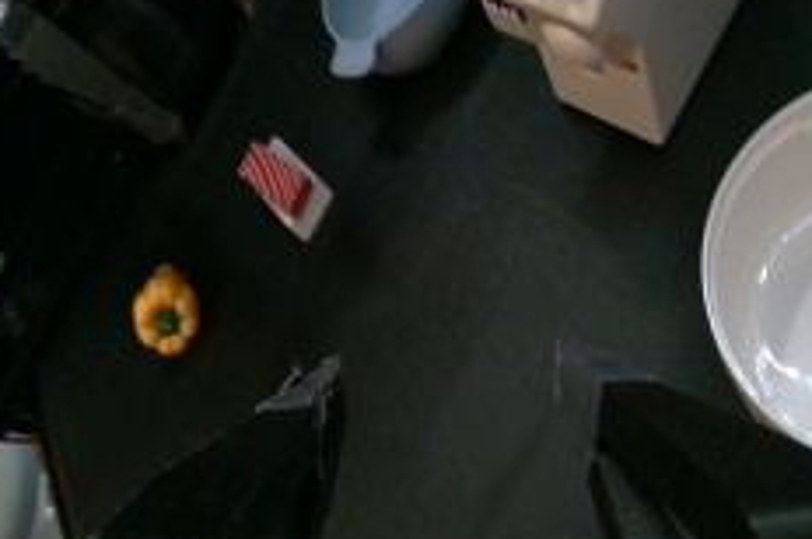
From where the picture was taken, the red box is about four hundred eighteen millimetres away.
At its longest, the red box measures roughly seventy-nine millimetres.
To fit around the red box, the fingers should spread forty millimetres.
